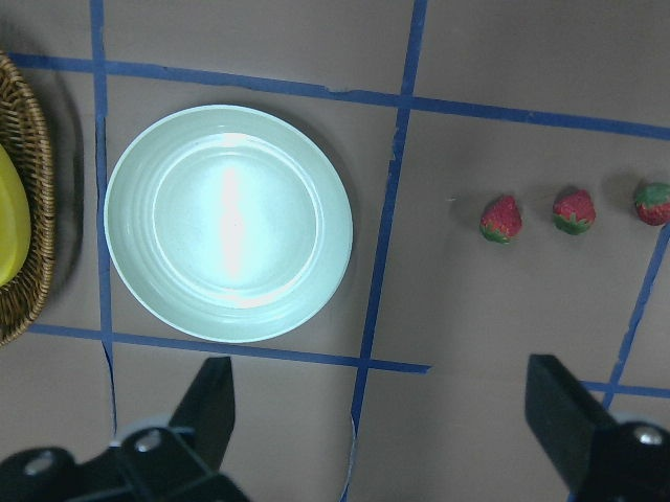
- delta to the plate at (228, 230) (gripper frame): 11.2 centimetres left, 0.2 centimetres up and 25.2 centimetres forward
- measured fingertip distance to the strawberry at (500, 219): 26.0 centimetres
